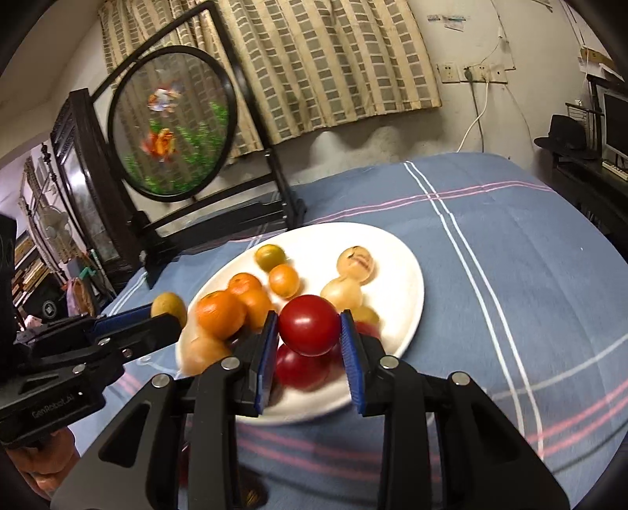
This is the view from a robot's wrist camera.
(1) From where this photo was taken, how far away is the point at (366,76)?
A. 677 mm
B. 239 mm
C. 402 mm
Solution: A
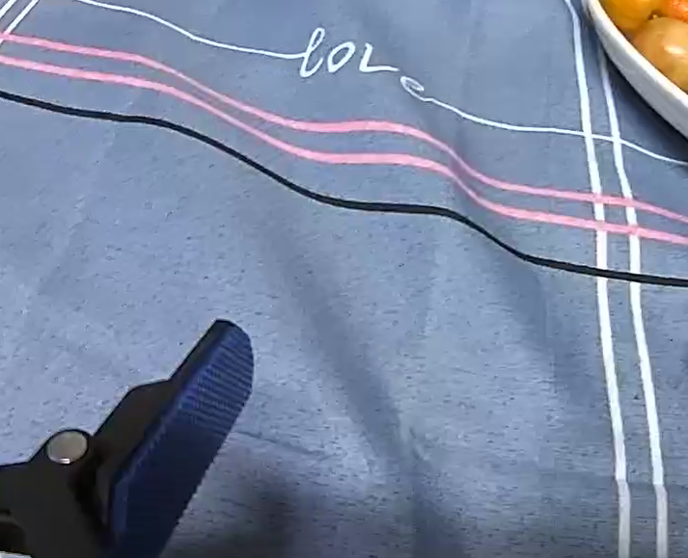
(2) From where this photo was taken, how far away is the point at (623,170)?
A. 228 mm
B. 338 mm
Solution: A
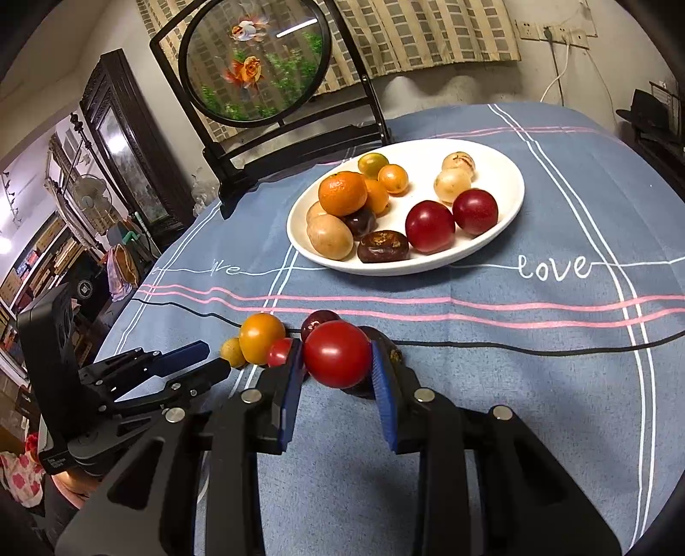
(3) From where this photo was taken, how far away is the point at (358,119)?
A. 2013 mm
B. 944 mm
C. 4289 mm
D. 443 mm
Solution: B
